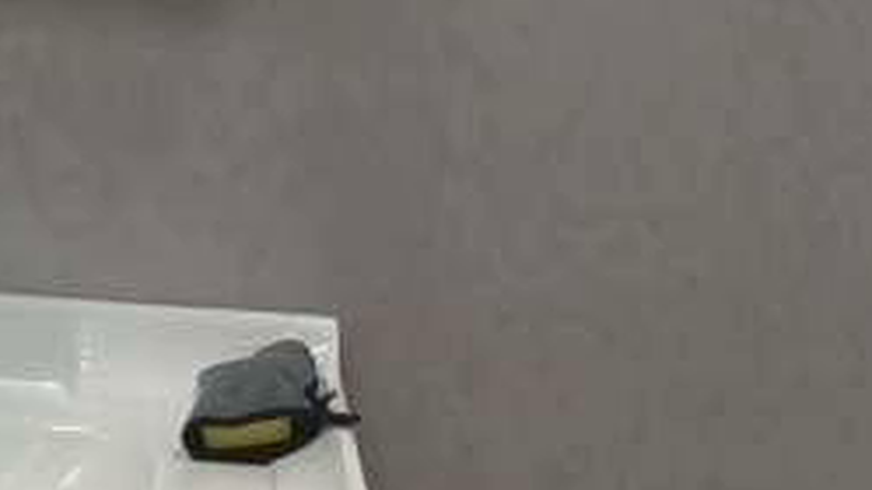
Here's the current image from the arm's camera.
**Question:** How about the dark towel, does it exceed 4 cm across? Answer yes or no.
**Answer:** Yes.

